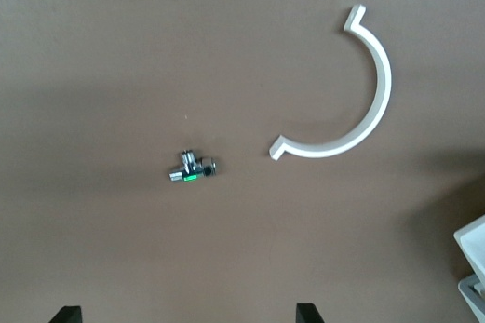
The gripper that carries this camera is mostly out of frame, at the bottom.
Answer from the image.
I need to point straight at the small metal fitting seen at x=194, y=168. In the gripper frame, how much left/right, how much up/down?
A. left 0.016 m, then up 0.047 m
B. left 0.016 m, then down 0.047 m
A
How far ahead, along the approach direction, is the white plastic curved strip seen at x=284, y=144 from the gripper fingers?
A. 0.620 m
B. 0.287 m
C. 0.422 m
B
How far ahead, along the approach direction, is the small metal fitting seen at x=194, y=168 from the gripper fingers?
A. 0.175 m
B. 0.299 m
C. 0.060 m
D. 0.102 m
B
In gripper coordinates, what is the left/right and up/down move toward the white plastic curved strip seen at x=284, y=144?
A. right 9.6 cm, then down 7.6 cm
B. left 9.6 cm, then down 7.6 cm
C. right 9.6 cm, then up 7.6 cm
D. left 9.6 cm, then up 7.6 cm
C
